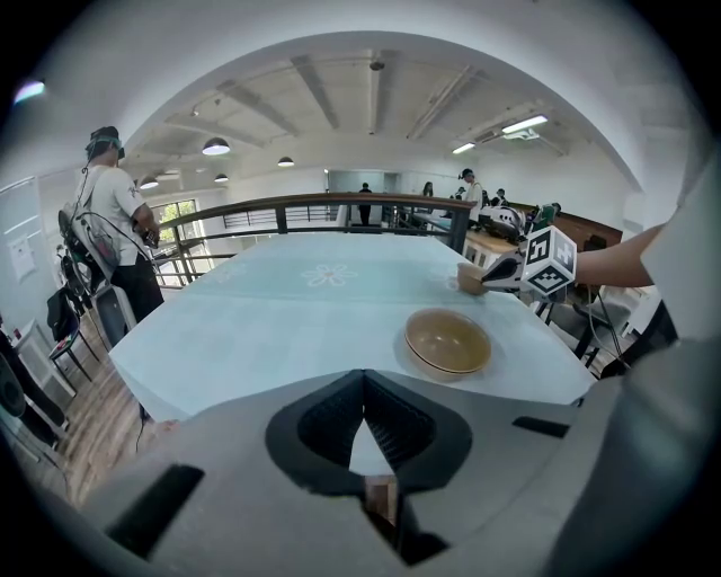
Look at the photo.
For this photo, is pixel (469, 380) or pixel (365, 241) closer to the camera?
Comparing pixel (469, 380) and pixel (365, 241), the smaller distance from the camera belongs to pixel (469, 380).
Is pixel (437, 256) more remote from the camera than pixel (328, 231)?
no
What's the as-the-crow-flies distance from pixel (507, 207) to pixel (437, 256) in cm? Roughly is fine.
As the crow flies, pixel (507, 207) to pixel (437, 256) is 121 cm.
pixel (267, 331) or pixel (507, 207) nearer to camera
In this photo, of pixel (267, 331) and pixel (507, 207), the one closer to the camera is pixel (267, 331).
At what distance from the camera does pixel (219, 393) appear in cm? Roughly is fine.
In camera coordinates, pixel (219, 393) has a depth of 16 cm.
What is the distance between pixel (219, 393) and pixel (267, 331), measured point to point in cm? Roughly is fine.
Taking depth into account, pixel (219, 393) and pixel (267, 331) are 13 cm apart.
